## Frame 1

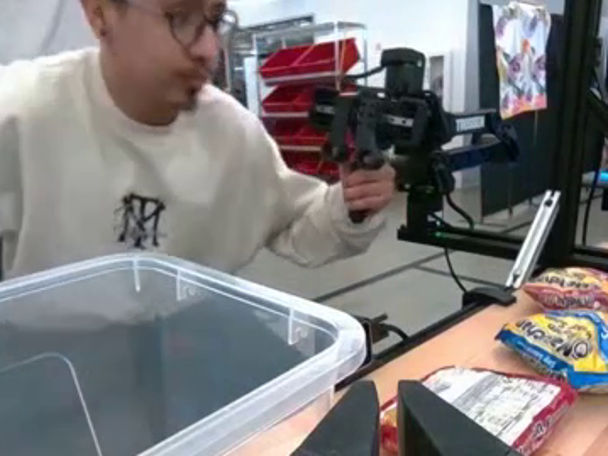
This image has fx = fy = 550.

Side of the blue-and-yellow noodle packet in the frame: right.
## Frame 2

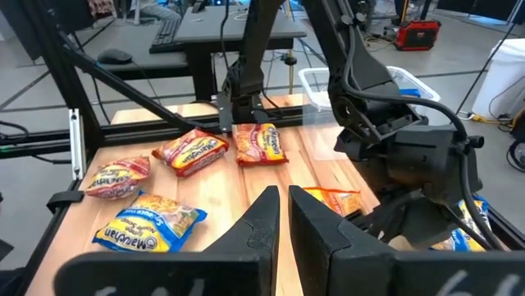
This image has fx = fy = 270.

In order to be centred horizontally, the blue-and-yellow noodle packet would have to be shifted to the right.
